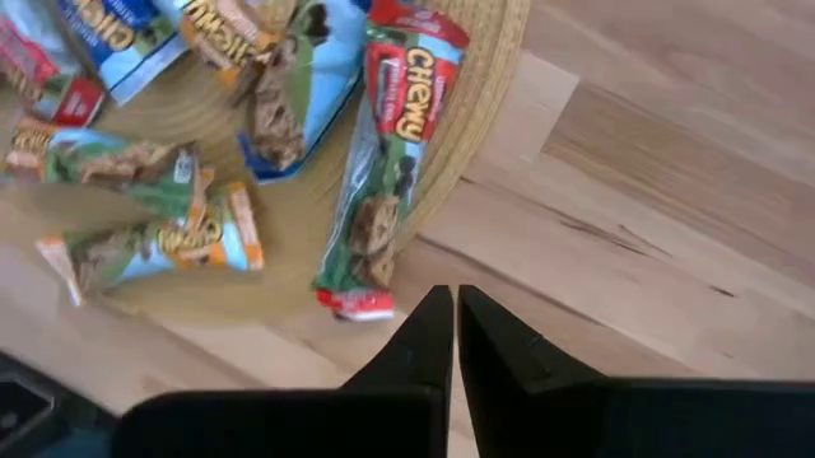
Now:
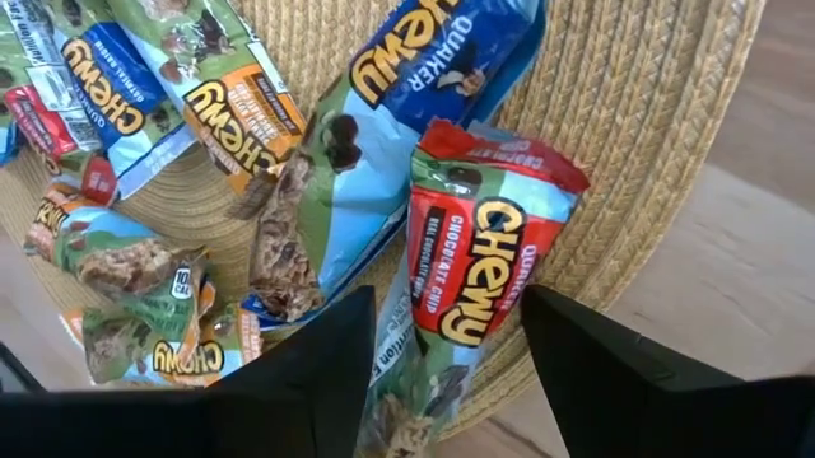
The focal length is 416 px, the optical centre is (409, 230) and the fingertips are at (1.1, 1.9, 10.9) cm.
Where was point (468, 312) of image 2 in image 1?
[410, 118]
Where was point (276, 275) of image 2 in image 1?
[272, 132]
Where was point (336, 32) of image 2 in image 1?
out of view
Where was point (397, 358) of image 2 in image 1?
[367, 175]
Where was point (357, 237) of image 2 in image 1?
[328, 95]
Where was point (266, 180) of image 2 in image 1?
[254, 67]
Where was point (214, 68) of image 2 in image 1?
out of view
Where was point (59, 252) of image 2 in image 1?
[50, 168]
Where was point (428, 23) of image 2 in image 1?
out of view
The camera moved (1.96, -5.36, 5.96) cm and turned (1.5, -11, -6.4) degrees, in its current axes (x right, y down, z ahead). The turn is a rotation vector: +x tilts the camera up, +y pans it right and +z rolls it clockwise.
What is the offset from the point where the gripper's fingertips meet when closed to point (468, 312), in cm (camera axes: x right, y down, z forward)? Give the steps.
In image 1: (410, 118)
Lens distortion: small
With the camera's turn undone = (410, 118) rotated by (-1.5, 11, 6.4) degrees = (503, 133)
Shift in y = 133 − 312 = -179 px
Pixels from centre = 133 − 230 = -97 px
Depth = (focal length × move down − pixels from centre × move ahead) / shift = (416 × (-5.36) − (-97) × 5.96) / (-179) = (-2229.76 − (-578.12)) / (-179) = -1651.64 / (-179) = 9.2 cm
Right of the camera = (x − centre x) × depth / focal length = (468 − 409) × 9.2 / 416 = 1.3 cm
Down from the camera = (y − centre y) × depth / focal length = (312 − 230) × 9.2 / 416 = 1.8 cm
Offset = (right, down, depth) − fingertips = (1.3, 1.8, 9.2) − (1.1, 1.9, 10.9) = (0.2, -0.1, -1.7) cm
Between the fingers? yes
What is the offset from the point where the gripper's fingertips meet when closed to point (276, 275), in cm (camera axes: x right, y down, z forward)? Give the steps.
In image 1: (272, 132)
Lens distortion: small
With the camera's turn undone = (272, 132) rotated by (-1.5, 11, 6.4) degrees = (367, 137)
Shift in y = 137 − 275 = -138 px
Pixels from centre = 137 − 230 = -93 px
Depth = (focal length × move down − pixels from centre × move ahead) / shift = (416 × (-5.36) − (-93) × 5.96) / (-138) = (-2229.76 − (-554.28)) / (-138) = -1675.48 / (-138) = 12.1 cm
Right of the camera = (x − centre x) × depth / focal length = (276 − 409) × 12.1 / 416 = -3.9 cm
Down from the camera = (y − centre y) × depth / focal length = (275 − 230) × 12.1 / 416 = 1.3 cm
Offset = (right, down, depth) − fingertips = (-3.9, 1.3, 12.1) − (1.1, 1.9, 10.9) = (-5.0, -0.6, 1.2) cm
Between the fingers? maybe
